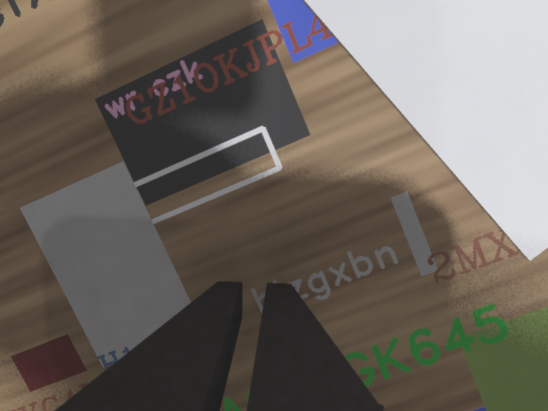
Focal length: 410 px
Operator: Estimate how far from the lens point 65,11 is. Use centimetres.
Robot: 11.4 centimetres
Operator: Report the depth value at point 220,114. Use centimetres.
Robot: 11.5 centimetres
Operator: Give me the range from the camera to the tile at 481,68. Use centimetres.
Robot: 10.4 centimetres
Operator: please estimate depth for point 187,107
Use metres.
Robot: 0.116 metres
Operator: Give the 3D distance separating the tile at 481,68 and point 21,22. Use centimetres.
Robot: 12.6 centimetres
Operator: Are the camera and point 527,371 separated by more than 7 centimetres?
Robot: yes
